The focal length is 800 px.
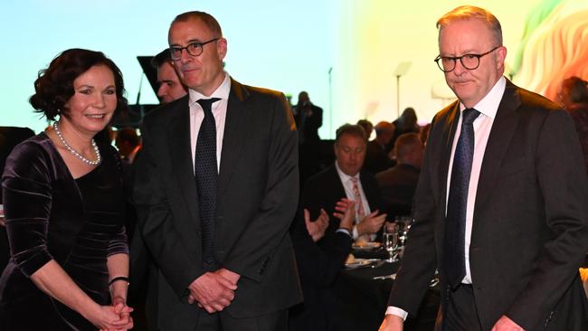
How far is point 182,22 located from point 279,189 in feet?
2.30

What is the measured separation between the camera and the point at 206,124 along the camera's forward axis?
2.90m

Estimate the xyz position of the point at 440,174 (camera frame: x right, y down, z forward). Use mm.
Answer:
(436, 26, 2398)

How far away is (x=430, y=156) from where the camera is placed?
250 cm

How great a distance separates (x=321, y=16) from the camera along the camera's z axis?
32.6ft

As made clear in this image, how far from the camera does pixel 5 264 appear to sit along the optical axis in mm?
2828

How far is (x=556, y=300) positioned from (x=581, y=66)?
966cm

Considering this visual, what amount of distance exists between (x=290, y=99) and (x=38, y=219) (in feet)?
24.1

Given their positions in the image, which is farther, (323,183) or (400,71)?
(400,71)

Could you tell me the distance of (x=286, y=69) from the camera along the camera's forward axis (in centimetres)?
955

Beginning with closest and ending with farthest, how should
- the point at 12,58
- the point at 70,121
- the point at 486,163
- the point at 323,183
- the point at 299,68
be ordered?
the point at 486,163
the point at 70,121
the point at 323,183
the point at 12,58
the point at 299,68

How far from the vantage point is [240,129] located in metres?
2.88

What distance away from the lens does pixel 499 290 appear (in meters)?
2.20

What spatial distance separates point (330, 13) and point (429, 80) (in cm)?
195

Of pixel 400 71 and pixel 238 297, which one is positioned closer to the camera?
pixel 238 297

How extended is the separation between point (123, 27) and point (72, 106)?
628 centimetres

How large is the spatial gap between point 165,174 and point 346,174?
2570mm

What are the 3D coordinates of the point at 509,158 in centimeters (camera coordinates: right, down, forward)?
(59, -2, 218)

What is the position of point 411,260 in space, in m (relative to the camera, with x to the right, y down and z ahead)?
(0.37, 0.30, 2.53)

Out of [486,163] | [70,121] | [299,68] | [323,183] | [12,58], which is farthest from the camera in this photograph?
[299,68]

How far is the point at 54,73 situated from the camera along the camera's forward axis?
2.59 meters

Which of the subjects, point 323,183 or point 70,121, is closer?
point 70,121

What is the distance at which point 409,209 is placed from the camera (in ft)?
19.4
